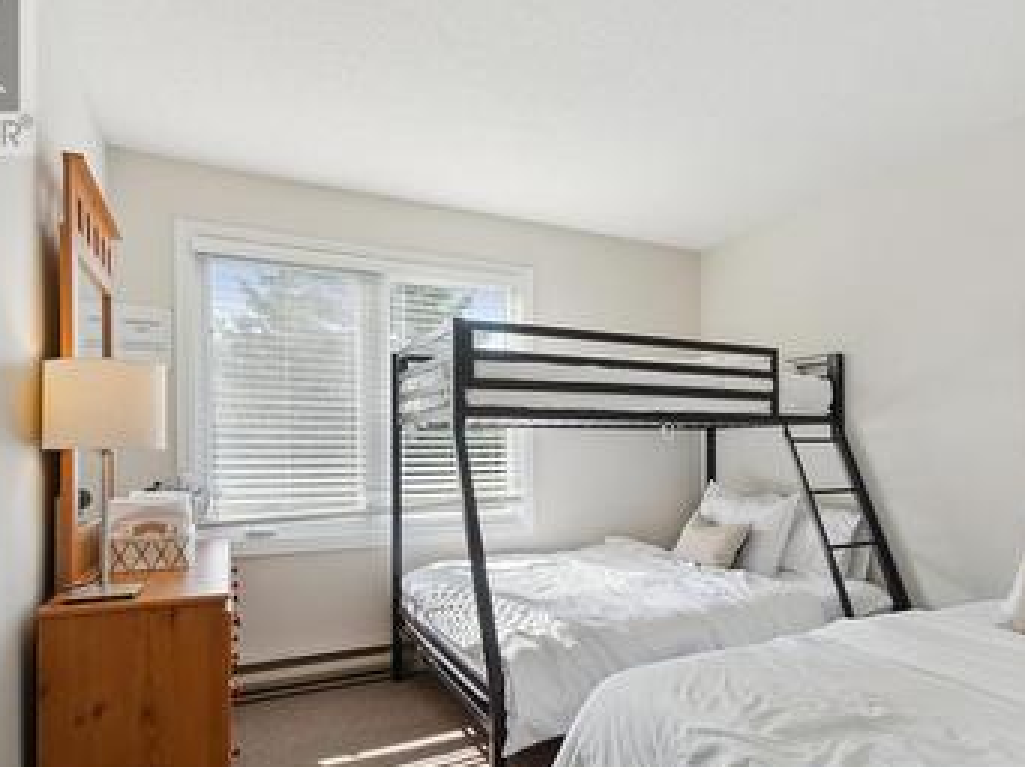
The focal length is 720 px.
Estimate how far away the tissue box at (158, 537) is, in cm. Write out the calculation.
Endpoints: (111, 532), (196, 532)
True span ≈ 28.1 cm
Span in pixels = 196 - 111 = 85 px
Depth = focal length × true span / span in pixels = 720 × 28.1 / 85 = 238.0 cm
